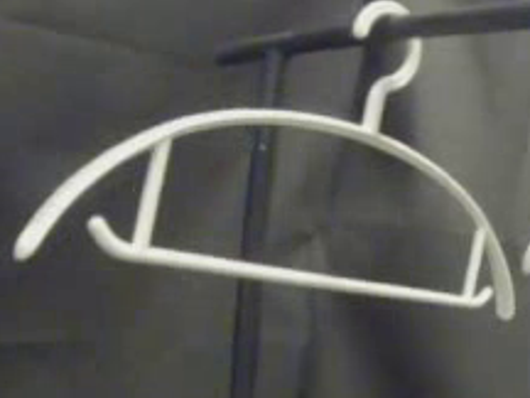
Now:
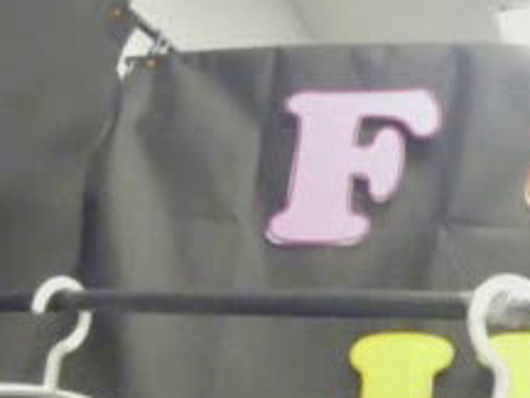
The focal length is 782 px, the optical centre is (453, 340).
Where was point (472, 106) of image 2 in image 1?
out of view
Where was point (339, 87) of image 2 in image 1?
out of view
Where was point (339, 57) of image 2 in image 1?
out of view
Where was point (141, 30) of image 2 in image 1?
out of view
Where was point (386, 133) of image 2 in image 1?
out of view
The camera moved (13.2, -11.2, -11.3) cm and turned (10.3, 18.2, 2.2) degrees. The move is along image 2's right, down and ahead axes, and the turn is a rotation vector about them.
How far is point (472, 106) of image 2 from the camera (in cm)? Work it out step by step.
In image 1: out of view, so can't triangulate
Depth by eye ≈ 136.0 cm
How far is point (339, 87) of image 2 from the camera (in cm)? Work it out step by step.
In image 1: out of view, so can't triangulate
Depth by eye ≈ 140.7 cm
